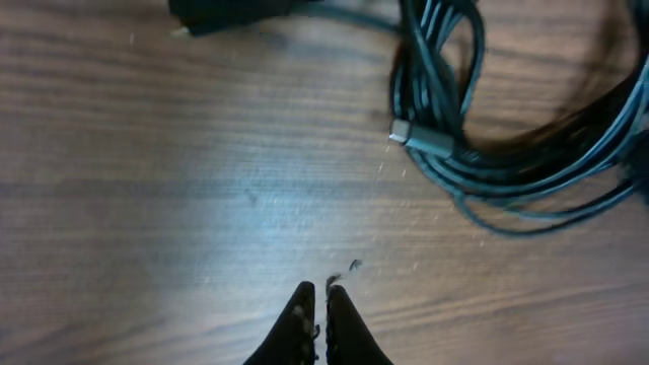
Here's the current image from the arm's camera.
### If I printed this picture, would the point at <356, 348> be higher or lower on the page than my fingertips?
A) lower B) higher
A

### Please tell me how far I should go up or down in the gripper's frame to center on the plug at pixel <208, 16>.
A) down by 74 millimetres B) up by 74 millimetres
B

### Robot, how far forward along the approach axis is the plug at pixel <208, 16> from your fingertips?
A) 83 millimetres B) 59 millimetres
B

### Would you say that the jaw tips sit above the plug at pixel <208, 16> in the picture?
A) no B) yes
A

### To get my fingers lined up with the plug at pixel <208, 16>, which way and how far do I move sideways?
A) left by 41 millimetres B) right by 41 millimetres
A

